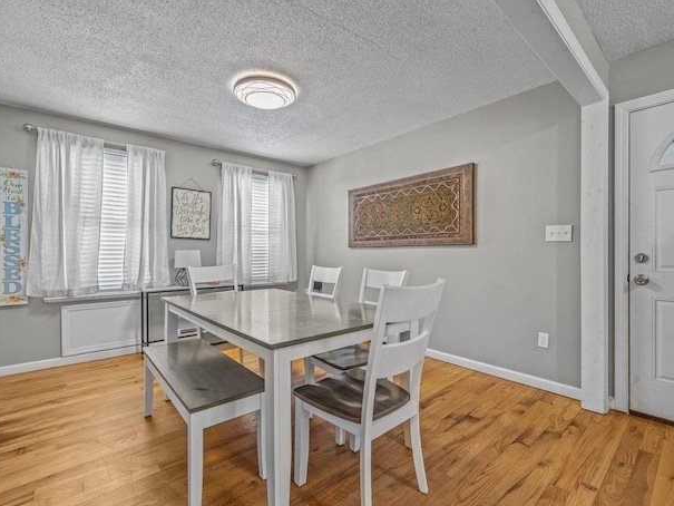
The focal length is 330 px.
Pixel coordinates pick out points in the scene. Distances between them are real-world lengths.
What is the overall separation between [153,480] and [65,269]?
2.45 meters

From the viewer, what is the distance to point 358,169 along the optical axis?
417 cm

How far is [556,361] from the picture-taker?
2460 millimetres

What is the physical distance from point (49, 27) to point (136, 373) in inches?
101

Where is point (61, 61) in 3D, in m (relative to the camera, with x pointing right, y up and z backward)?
(-1.84, 1.28, -2.28)

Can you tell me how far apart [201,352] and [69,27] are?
2.01m

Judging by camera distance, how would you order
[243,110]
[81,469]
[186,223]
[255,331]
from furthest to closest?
[186,223] → [243,110] → [81,469] → [255,331]

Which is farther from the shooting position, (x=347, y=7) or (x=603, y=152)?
(x=603, y=152)

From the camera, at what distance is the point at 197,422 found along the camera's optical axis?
133cm

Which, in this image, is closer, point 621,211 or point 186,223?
point 621,211

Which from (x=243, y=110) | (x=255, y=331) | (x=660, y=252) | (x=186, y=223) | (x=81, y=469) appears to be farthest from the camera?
(x=186, y=223)

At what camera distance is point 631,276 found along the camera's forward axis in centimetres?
215

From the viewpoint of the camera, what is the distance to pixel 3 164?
2.95 metres

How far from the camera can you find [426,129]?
3.38 m

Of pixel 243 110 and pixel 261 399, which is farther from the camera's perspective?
pixel 243 110

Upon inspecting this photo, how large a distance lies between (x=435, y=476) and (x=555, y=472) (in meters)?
0.59

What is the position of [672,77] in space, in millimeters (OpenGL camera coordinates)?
(2075, 1084, -2014)

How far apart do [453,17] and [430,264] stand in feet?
6.83

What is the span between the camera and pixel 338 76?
245 centimetres

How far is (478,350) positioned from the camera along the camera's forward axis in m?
2.94

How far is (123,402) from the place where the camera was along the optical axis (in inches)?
93.4

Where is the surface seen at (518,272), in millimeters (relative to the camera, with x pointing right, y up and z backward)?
(1495, -162, -2688)

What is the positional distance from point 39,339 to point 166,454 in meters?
2.25
